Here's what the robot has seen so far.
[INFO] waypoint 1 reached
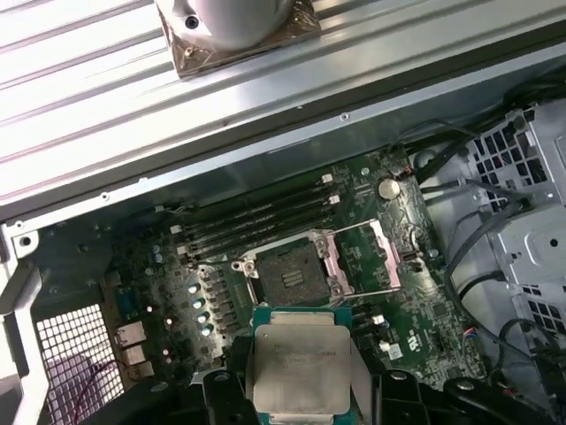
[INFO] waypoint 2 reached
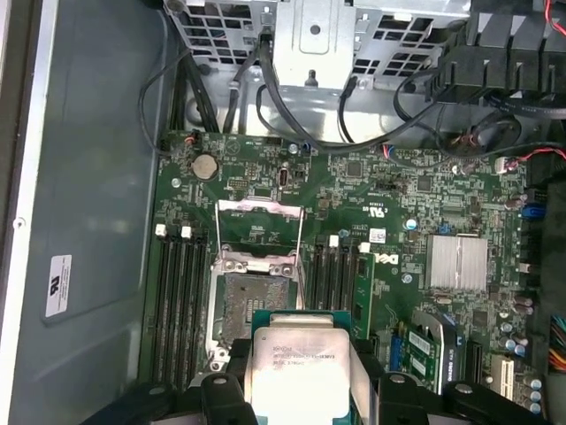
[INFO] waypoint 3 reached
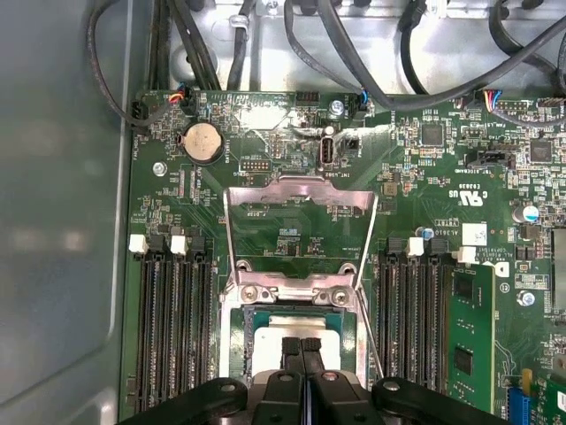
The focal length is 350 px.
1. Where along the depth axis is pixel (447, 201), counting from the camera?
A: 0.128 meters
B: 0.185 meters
B
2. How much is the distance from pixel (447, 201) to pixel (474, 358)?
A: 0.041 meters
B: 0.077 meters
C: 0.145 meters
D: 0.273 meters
B
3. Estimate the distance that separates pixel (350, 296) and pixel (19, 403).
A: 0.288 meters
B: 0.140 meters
B
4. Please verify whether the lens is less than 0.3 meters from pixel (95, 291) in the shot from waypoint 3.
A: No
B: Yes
B
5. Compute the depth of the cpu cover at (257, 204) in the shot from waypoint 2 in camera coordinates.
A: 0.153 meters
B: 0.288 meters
B
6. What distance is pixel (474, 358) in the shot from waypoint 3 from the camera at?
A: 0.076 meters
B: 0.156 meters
B
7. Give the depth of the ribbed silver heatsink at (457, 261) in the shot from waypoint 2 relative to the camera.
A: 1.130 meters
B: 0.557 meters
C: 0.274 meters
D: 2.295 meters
C
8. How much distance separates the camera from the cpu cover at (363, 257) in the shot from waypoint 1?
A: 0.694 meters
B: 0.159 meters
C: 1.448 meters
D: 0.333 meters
D
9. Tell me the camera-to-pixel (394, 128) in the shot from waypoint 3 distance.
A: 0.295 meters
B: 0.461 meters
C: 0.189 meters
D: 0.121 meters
C
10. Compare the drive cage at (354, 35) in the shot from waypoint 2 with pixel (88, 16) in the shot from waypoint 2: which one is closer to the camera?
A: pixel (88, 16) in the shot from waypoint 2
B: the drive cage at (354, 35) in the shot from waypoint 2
A
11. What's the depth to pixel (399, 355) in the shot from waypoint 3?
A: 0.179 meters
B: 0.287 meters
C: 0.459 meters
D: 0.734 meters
A
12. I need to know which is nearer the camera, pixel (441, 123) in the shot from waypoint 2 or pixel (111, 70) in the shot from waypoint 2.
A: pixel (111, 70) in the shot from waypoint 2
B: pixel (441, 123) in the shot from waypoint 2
A
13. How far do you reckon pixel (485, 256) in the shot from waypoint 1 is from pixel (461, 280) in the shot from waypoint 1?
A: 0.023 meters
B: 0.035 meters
B
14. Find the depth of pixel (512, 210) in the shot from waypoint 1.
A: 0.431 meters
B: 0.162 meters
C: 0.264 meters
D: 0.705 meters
C
